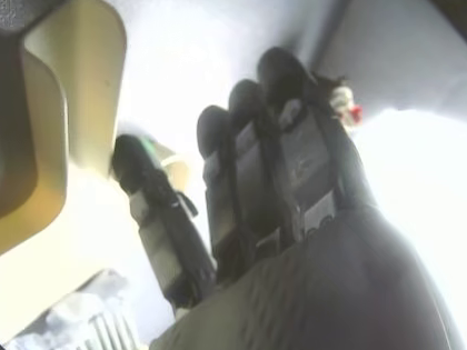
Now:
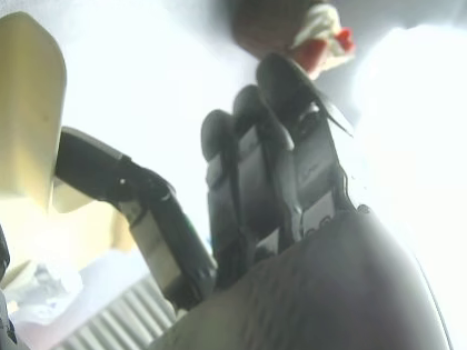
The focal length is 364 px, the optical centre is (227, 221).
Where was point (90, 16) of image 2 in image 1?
[193, 78]
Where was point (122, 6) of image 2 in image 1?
[212, 73]
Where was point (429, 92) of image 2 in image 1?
[411, 160]
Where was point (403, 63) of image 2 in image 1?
[392, 136]
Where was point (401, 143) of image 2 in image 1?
[383, 198]
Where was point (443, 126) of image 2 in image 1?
[419, 187]
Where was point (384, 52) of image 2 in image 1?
[377, 125]
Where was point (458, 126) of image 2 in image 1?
[431, 189]
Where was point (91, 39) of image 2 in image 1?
[188, 94]
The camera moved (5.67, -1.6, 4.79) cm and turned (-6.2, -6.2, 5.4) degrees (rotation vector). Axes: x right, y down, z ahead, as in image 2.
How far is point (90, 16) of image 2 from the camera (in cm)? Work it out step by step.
Match in image 1: (193, 78)
Lens distortion: small
Corrected for the turn = (193, 78) rotated by (6.2, 6.2, -5.4) degrees = (216, 34)
Parallax in x = 216 - 90 = 126 px
Pixels from centre = 216 - 227 = -11 px
Depth = (focal length * move right - pixels from centre * move ahead) / parallax = (364 * 5.67 - (-11) * 4.79) / 126 = (2063.88 - (-52.69)) / 126 = 2116.57 / 126 = 16.8 cm
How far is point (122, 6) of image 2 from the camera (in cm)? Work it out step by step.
Match in image 1: (212, 73)
Lens distortion: small
Corrected for the turn = (212, 73) rotated by (6.2, 6.2, -5.4) degrees = (235, 25)
Parallax in x = 235 - 122 = 113 px
Pixels from centre = 235 - 227 = 8 px
Depth = (focal length * move right - pixels from centre * move ahead) / parallax = (364 * 5.67 - 8 * 4.79) / 113 = (2063.88 - 38.32) / 113 = 2025.56 / 113 = 17.9 cm
